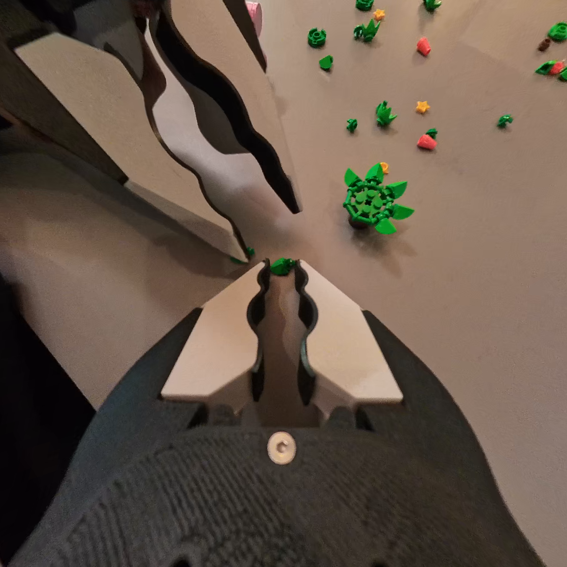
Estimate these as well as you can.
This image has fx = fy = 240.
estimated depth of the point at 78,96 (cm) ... 7.7
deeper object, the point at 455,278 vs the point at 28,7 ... point at 455,278
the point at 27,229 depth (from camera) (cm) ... 17.0
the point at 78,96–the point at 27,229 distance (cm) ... 15.2
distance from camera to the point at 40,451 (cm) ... 12.5
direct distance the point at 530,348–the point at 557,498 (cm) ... 7.3
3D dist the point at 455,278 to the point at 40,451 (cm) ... 25.5
